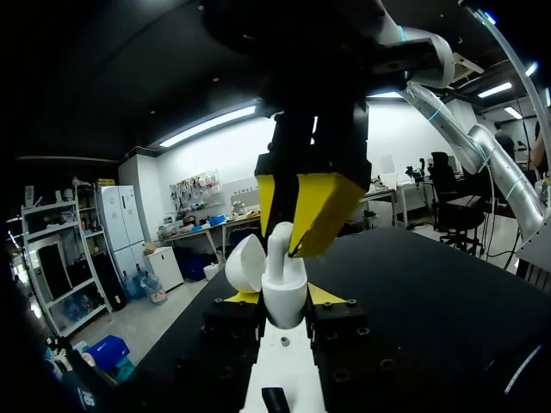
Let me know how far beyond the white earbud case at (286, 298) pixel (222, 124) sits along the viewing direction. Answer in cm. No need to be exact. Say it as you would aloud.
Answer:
Two hundred ninety-six centimetres.
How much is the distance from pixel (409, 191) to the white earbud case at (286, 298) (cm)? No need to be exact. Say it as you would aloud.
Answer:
Three hundred eighty-five centimetres.
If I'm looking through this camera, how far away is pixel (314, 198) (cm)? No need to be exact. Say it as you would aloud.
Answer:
Seven centimetres.
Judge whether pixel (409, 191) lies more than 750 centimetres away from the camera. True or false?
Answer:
False.
